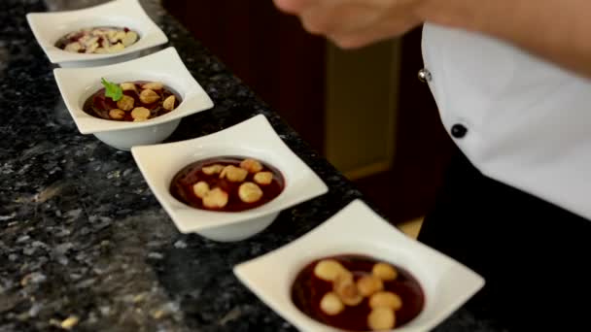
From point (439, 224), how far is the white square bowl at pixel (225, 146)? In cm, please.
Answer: 23.8 cm
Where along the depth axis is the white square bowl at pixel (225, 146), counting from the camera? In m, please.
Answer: 1.087 m
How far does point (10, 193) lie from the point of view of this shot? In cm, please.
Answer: 108.6 cm
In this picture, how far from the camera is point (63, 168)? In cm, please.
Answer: 112.2 cm
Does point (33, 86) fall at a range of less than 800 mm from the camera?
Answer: nope
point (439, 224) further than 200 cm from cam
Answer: nope
